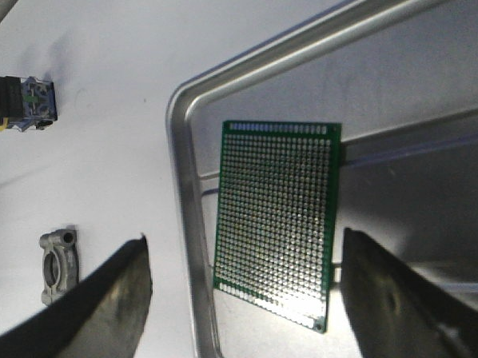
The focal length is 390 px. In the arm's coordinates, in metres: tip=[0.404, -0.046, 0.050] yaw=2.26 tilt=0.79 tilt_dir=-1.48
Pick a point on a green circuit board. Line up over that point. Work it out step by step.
Green circuit board: pixel (280, 166)
Spot straight below the gripper: (320, 244)
Gap right in the picture: about -0.016 m
Gap up in the picture: about 0.030 m
Picture right, in the arm's axes = (cos(yaw), sin(yaw)) = (cos(2.26), sin(2.26)) = (-0.636, 0.772)
Picture up, in the arm's axes = (-sin(yaw), cos(yaw)) = (-0.772, -0.636)
Move = gap right * picture right + gap up * picture up = -0.016 * (-0.636, 0.772) + 0.030 * (-0.772, -0.636) = (-0.013, -0.031) m
Target = tip + move = (0.404, -0.046) + (-0.013, -0.031) = (0.391, -0.077) m
Length of the move = sqrt((-0.013)^2 + (-0.031)^2) = 0.034 m
Lined up before moving (within 0.02 m)? 0.034 >= 0.02, so no
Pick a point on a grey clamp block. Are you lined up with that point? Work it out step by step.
Grey clamp block: pixel (59, 256)
Spot straight below the gripper: (320, 244)
Gap right in the picture: about -0.205 m
Gap up in the picture: about -0.025 m
Picture right, in the arm's axes = (cos(yaw), sin(yaw)) = (cos(2.26), sin(2.26)) = (-0.636, 0.772)
Picture up, in the arm's axes = (-sin(yaw), cos(yaw)) = (-0.772, -0.636)
Move = gap right * picture right + gap up * picture up = -0.205 * (-0.636, 0.772) + (-0.025) * (-0.772, -0.636) = (0.150, -0.142) m
Target = tip + move = (0.404, -0.046) + (0.150, -0.142) = (0.554, -0.188) m
Length of the move = sqrt(0.150^2 + (-0.142)^2) = 0.207 m
Lined up (within 0.02 m)? 0.207 >= 0.02, so no
